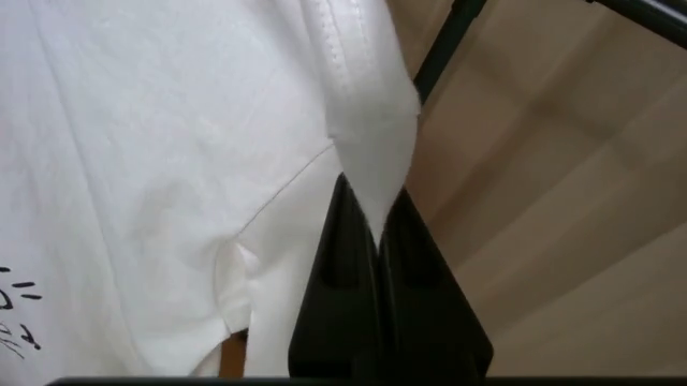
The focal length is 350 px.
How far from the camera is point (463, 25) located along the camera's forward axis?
10.62 inches
